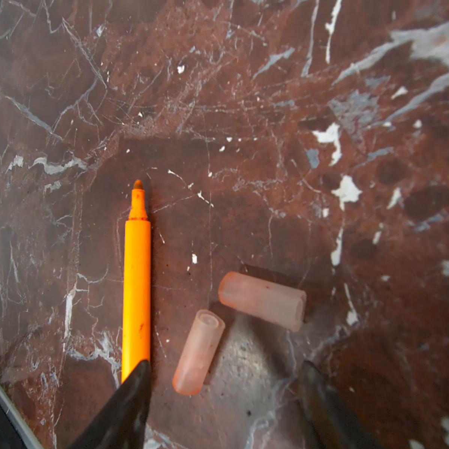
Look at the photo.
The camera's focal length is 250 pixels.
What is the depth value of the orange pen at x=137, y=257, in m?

0.153 m

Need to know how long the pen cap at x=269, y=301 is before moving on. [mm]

37 mm

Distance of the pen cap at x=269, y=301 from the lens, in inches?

4.1 in

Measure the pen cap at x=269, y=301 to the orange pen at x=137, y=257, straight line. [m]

0.087 m

